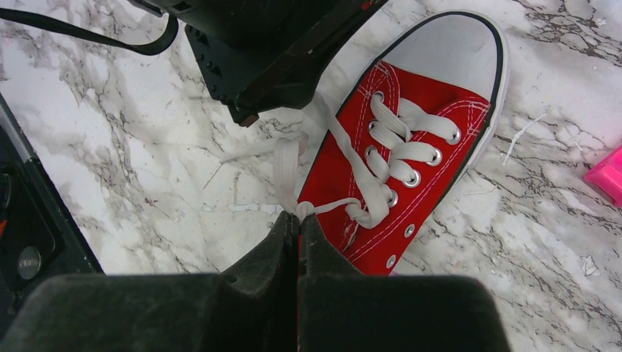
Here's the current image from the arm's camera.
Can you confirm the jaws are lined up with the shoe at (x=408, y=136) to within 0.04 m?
No.
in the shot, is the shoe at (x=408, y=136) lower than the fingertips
No.
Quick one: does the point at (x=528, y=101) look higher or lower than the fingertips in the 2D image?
Higher.
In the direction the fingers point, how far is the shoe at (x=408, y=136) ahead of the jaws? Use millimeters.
45
